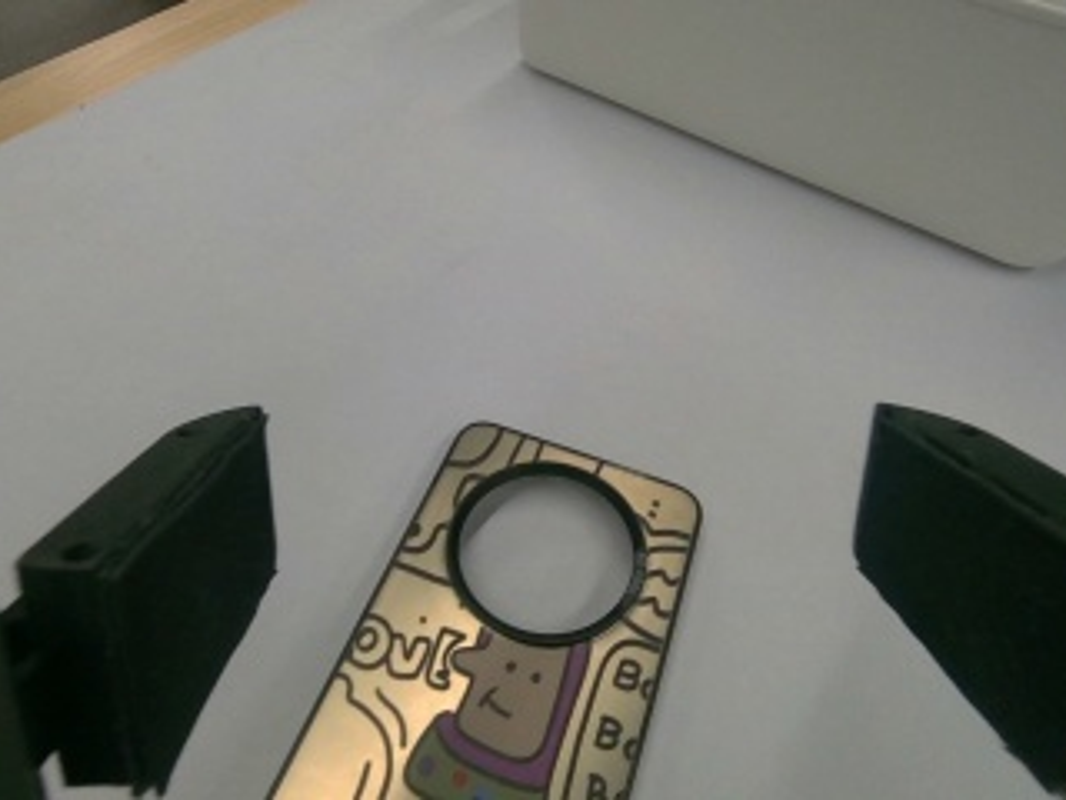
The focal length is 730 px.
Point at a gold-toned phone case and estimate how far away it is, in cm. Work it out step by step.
Location: (478, 708)
Opposite edges: (372, 607), (650, 699)
Size in pixels = √((650 - 372)² + (699 - 607)²) = 293 px
True size ≈ 7.6 cm
Depth = focal length × true size / size in pixels = 730 × 7.6 / 293 = 18.9 cm
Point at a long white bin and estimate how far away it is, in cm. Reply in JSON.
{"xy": [981, 115], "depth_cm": 25.0}
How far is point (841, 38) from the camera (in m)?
0.262
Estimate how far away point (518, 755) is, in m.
0.173
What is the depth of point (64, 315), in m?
0.274
